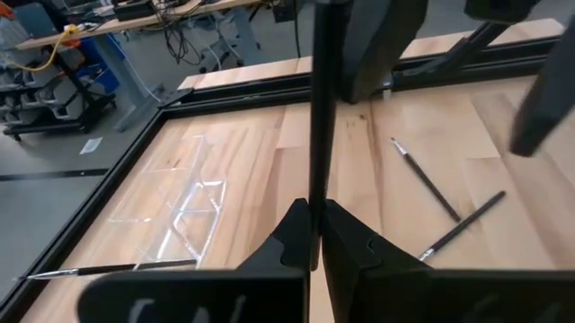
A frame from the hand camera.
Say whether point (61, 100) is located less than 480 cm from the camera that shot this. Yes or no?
Yes
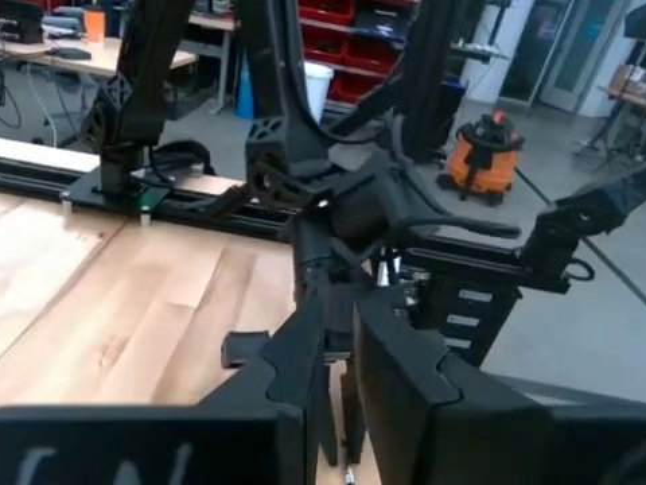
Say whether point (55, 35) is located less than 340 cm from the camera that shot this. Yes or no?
Yes
